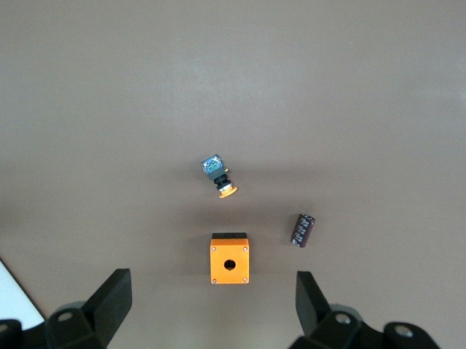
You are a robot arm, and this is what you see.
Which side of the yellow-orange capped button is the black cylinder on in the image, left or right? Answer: Right
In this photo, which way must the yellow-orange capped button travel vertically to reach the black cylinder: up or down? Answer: Down
